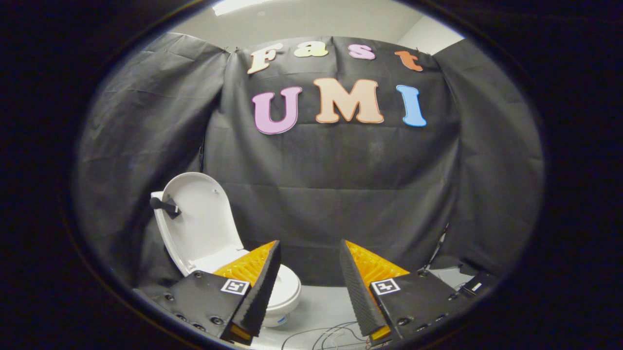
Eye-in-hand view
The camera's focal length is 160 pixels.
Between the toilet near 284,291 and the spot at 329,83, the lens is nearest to the toilet near 284,291.
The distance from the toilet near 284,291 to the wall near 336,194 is 55.9 cm.
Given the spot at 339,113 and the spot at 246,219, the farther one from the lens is the spot at 246,219.
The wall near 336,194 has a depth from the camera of 77.9 cm.
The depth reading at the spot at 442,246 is 70.9 cm.
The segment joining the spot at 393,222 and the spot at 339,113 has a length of 69.8 cm.
